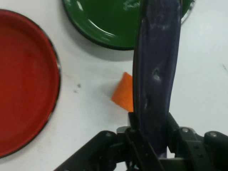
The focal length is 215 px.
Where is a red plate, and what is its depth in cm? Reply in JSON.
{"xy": [25, 82], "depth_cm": 36.0}
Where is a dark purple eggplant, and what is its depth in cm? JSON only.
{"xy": [157, 75], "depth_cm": 15.8}
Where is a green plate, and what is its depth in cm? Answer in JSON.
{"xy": [106, 21], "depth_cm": 36.5}
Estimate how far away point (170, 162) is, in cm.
10.8
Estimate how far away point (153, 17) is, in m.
0.150
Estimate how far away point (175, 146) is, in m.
0.146
